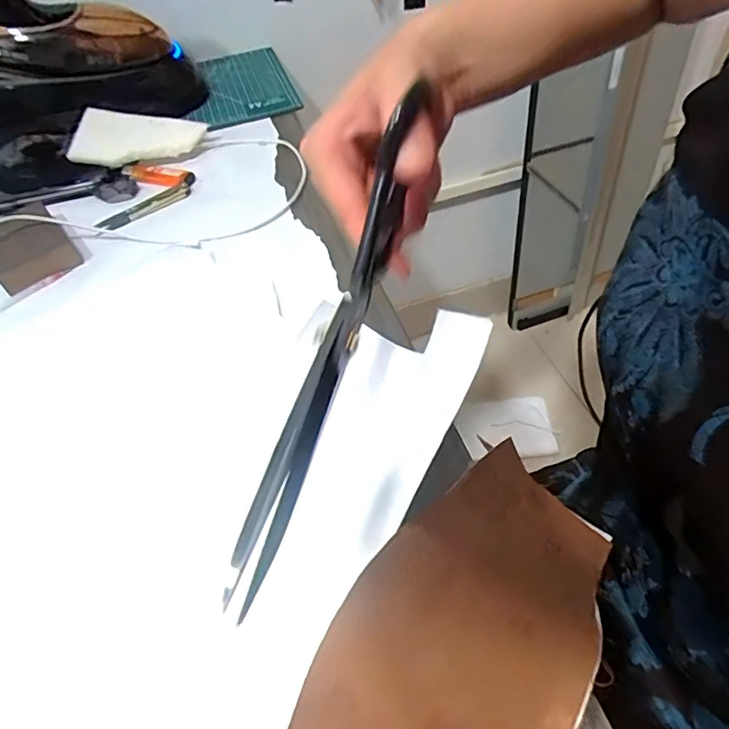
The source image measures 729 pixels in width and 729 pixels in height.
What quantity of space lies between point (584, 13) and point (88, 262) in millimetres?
447

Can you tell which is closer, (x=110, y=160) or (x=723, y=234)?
(x=723, y=234)

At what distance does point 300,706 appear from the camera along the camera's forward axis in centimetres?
20.2

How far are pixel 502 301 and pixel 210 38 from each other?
0.89 meters

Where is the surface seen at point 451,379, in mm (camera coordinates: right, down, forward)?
(51, 9, 312)

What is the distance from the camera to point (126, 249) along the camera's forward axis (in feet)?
1.64

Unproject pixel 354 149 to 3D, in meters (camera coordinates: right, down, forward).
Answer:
(-0.005, -0.112, 0.277)

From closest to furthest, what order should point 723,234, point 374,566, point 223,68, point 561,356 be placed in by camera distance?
point 723,234, point 374,566, point 223,68, point 561,356

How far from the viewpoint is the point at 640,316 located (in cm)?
23.1

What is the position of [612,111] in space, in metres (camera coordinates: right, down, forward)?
(0.471, -0.481, 1.008)

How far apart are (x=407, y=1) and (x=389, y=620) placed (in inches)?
35.71

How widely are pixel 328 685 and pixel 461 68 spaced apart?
321mm

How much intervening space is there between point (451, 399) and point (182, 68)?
60.4 cm

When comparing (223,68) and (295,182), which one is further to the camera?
(223,68)

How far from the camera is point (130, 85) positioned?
0.61 metres

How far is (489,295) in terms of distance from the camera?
136.0 centimetres

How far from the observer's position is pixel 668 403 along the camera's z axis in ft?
0.70

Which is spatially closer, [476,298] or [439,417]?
[439,417]

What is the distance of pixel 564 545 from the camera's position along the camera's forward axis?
303 mm

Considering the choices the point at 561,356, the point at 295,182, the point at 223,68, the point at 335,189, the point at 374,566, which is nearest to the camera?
the point at 374,566

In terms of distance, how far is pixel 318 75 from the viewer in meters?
0.97

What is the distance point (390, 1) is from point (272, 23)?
18.5 cm

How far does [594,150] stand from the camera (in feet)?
3.44
